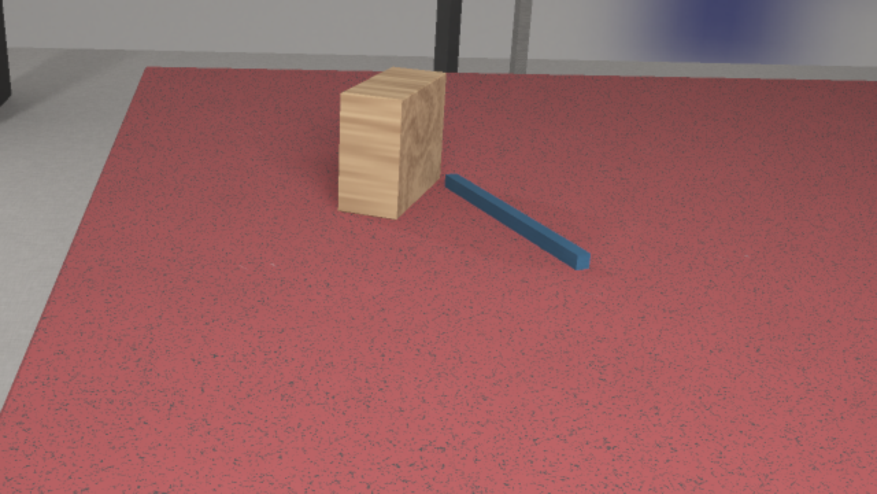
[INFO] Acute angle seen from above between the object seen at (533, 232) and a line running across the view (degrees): 63
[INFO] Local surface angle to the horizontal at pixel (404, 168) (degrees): 90
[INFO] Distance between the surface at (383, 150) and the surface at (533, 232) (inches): 4
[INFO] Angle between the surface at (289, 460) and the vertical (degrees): 90
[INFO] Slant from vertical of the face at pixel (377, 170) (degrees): 0
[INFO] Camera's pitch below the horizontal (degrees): 21
